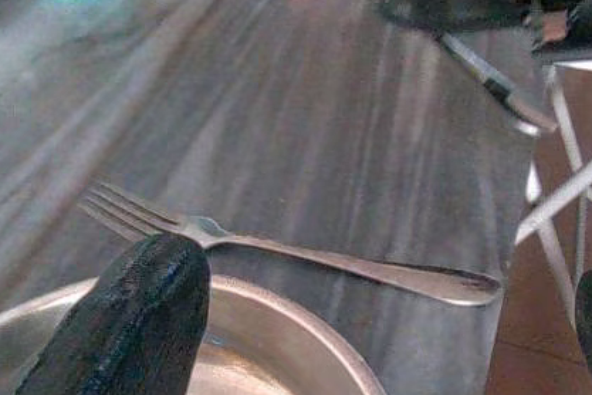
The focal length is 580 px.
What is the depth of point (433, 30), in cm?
26.6
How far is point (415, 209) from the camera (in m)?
0.255
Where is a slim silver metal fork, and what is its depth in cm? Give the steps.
Pixel: (124, 212)
Edges: (80, 202), (489, 301)
Apparent size = √((489 - 80)² + (301 - 202)²) = 421 px
Actual size ≈ 18.5 cm
Depth = focal length · actual size / apparent size = 580 · 18.5 / 421 = 25.5 cm
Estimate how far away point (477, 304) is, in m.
0.221
